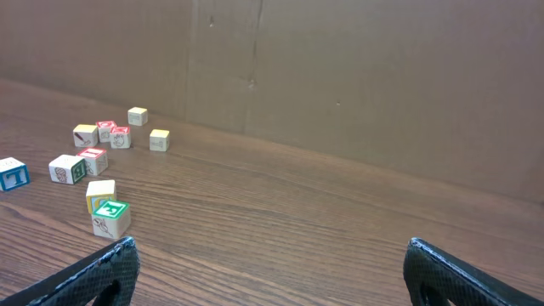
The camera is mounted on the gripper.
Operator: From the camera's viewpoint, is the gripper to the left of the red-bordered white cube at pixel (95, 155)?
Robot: Nope
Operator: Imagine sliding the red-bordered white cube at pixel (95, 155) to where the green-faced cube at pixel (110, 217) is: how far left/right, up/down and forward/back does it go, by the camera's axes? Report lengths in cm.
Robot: 8.2 right; 6.7 down; 10.2 back
